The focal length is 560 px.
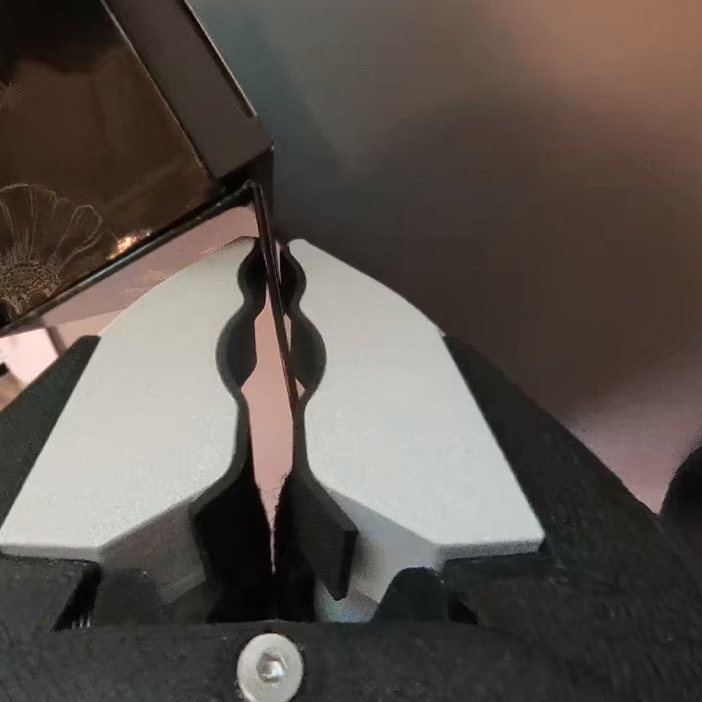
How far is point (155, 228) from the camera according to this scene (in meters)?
0.107

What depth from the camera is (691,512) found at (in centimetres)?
18.0

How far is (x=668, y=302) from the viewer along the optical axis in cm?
16.3

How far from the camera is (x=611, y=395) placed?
18.8 cm

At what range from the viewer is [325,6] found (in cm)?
16.7

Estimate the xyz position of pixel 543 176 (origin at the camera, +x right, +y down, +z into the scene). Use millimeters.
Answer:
(52, -51, 161)

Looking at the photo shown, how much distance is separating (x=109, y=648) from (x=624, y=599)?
0.052 m

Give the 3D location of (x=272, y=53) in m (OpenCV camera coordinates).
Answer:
(-0.029, -0.108, 0.187)

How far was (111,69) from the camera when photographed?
3.96 inches

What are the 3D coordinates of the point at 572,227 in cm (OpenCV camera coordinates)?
(6.1, -3.7, 16.5)

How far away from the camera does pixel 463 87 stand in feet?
0.521

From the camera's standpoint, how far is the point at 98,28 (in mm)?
99

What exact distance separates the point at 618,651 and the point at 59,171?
0.114m

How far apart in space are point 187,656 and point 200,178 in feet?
0.278

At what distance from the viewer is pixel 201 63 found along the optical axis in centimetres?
10.4
